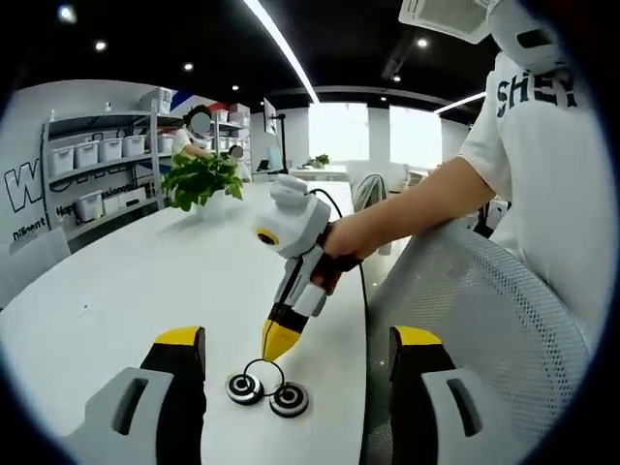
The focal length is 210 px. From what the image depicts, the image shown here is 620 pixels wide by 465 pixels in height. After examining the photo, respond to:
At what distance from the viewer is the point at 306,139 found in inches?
209.22

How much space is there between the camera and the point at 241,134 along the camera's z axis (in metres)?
4.303

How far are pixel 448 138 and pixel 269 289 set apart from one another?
22.105 ft

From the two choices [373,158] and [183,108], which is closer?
[183,108]

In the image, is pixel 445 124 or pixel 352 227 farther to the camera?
pixel 445 124

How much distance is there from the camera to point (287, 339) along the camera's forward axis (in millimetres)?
186

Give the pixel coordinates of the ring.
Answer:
[260, 366]

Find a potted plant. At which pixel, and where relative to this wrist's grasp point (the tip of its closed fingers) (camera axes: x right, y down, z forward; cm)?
(199,178), offset (-42.5, -28.3, 59.3)

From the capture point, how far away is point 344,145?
5.217 metres

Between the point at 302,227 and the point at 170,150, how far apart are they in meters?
2.761

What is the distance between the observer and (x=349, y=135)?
5.114 metres

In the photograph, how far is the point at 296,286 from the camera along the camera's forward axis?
0.201 meters

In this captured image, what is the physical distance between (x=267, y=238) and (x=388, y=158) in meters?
5.867

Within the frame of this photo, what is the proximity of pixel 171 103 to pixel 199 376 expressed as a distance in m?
3.929

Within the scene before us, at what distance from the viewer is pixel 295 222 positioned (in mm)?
202

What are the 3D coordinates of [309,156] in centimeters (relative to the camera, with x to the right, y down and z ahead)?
(9.5, -221.7, 543.8)

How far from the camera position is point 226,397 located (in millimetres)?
170

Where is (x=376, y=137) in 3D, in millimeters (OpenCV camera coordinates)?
(1964, -2759, 5024)

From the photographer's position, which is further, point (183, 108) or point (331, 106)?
point (331, 106)
